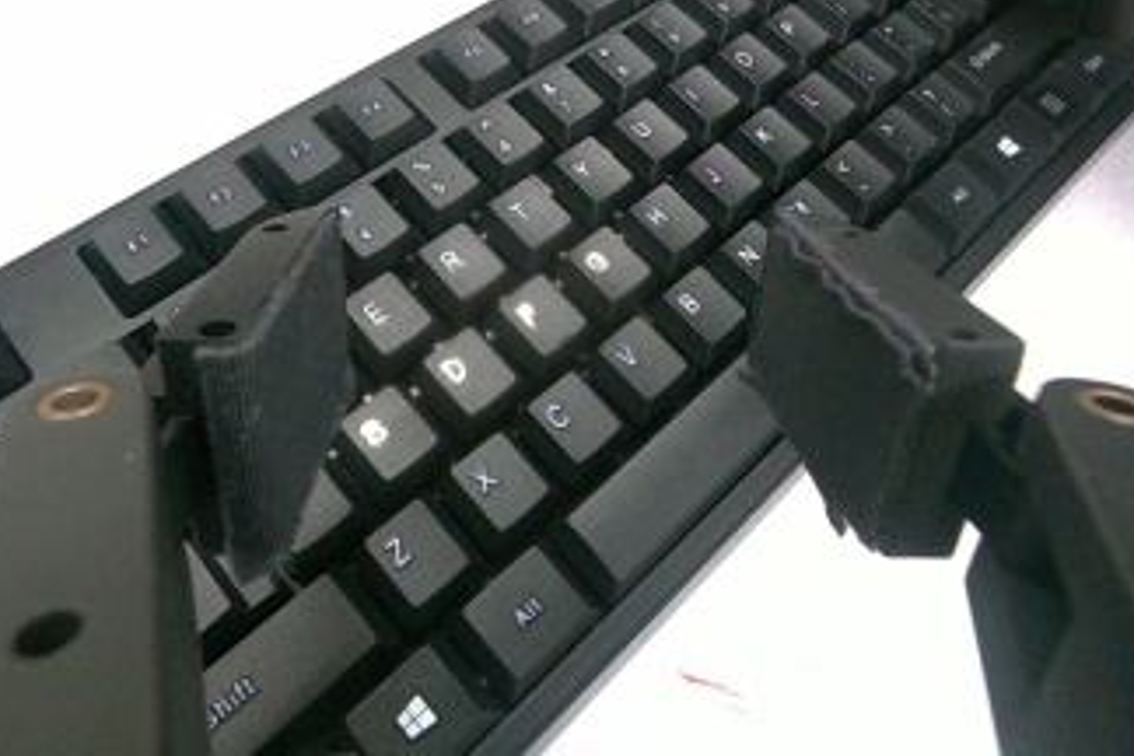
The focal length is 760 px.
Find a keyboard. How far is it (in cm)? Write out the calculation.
Pixel: (743, 68)
Opposite edges: (428, 37), (709, 550)
Apparent span = √((709 − 428)² + (550 − 37)²) = 585 px
Physical span ≈ 12.9 cm
Distance = focal length × physical span ÷ apparent span = 760 × 12.9 ÷ 585 = 16.8 cm
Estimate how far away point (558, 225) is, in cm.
15.8
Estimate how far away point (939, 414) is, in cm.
7.5
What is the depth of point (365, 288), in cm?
14.6
